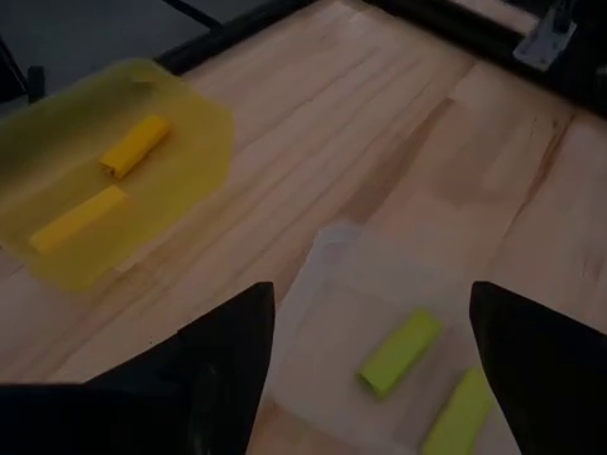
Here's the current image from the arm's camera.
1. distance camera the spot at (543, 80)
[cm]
approx. 51.6 cm
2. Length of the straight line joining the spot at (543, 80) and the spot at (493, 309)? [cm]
approx. 55.1 cm
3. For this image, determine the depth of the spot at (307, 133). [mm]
approx. 436 mm
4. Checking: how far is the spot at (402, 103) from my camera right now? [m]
approx. 0.478 m
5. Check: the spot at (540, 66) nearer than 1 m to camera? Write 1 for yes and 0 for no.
1
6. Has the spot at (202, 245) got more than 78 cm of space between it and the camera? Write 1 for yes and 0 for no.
0
